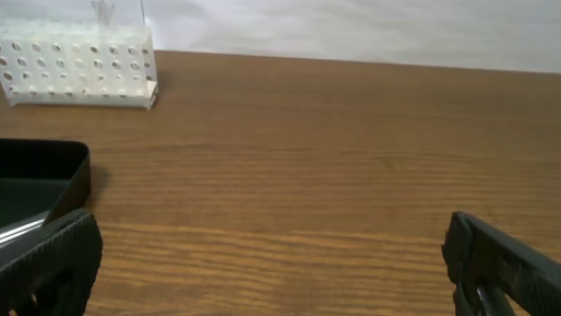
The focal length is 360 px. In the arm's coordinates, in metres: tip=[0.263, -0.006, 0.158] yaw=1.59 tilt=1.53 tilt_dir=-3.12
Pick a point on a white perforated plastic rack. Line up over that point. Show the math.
White perforated plastic rack: pixel (66, 63)
Spot straight below the gripper: below the image
Gap right in the image ~ -0.254 m
Gap up in the image ~ 0.336 m
Image right, in the arm's axes = (cos(yaw), sin(yaw)) = (cos(1.59), sin(1.59)) = (-0.019, 1.000)
Image up, in the arm's axes = (-sin(yaw), cos(yaw)) = (-1.000, -0.019)
Move = gap right * image right + gap up * image up = -0.254 * (-0.019, 1.000) + 0.336 * (-1.000, -0.019) = (-0.331, -0.260) m
New position = tip + move = (0.263, -0.006) + (-0.331, -0.260) = (-0.068, -0.266) m
Distance to move = sqrt((-0.331)**2 + (-0.260)**2) = 0.421 m
Lined up already (within 0.02 m)? 0.421 >= 0.02, so no
